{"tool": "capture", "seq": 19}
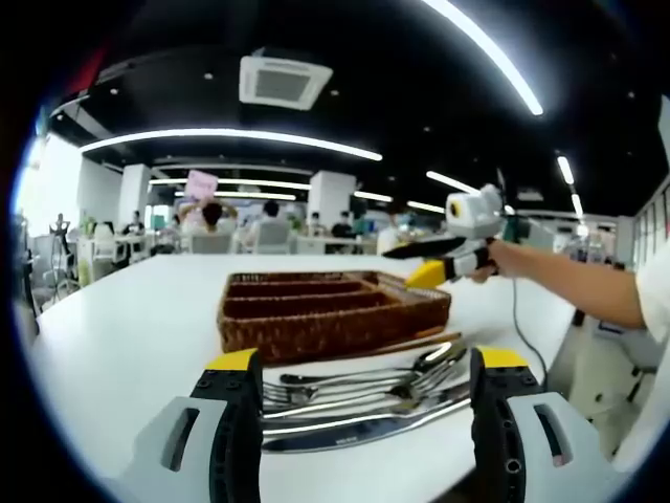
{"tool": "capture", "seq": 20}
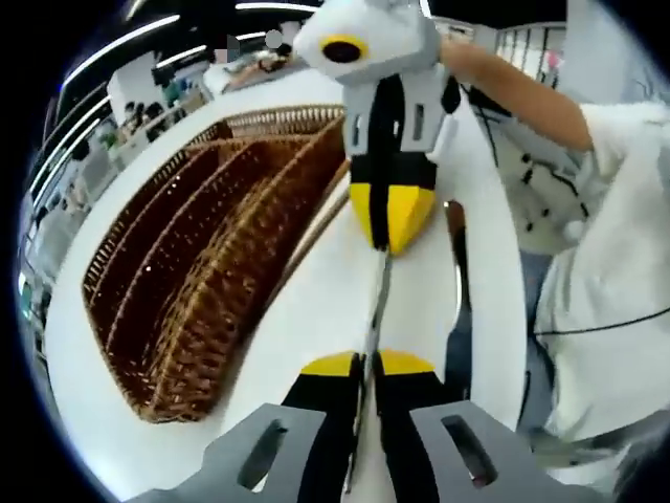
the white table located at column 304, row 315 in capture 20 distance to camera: 6 in
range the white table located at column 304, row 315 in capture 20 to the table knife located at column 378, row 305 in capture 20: 2 in
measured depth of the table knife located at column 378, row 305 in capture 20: 6 in
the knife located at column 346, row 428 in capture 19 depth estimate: 5 in
